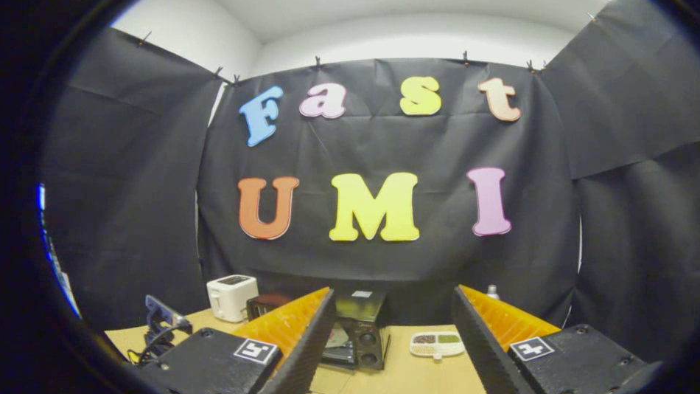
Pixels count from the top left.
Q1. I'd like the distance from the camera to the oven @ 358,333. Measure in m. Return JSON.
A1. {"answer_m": 0.442}

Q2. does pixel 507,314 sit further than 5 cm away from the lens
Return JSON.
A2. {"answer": true}

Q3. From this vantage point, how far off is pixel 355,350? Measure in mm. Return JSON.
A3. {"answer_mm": 441}

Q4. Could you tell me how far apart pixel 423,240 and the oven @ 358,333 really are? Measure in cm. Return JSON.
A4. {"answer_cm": 49.5}

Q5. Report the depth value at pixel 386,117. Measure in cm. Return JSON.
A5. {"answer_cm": 98.7}

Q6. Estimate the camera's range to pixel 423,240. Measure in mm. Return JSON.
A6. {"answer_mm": 831}

